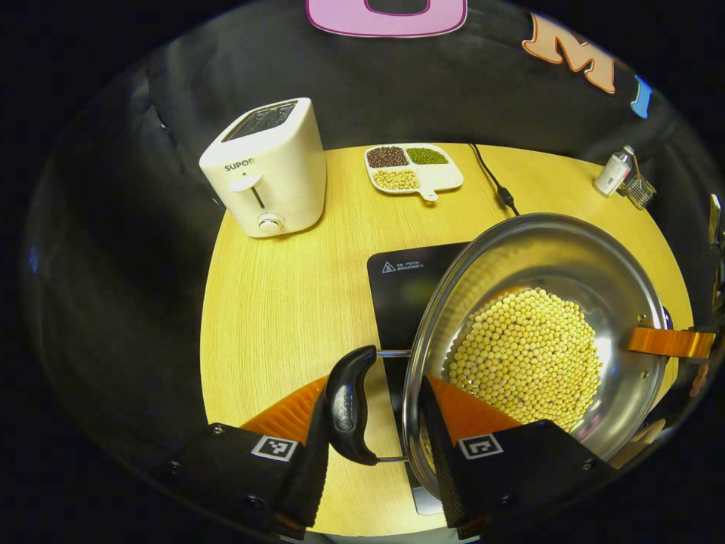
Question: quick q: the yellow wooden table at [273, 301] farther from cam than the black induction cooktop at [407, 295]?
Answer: yes

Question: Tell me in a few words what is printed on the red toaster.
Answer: The toaster is white; it says SUPOR.

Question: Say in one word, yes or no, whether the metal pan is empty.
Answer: No

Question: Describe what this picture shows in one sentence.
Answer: A gripper is at the black handle of a metal pan of pale yellow beans on a wooden table, with a white toaster and a divided dish of beans behind it.

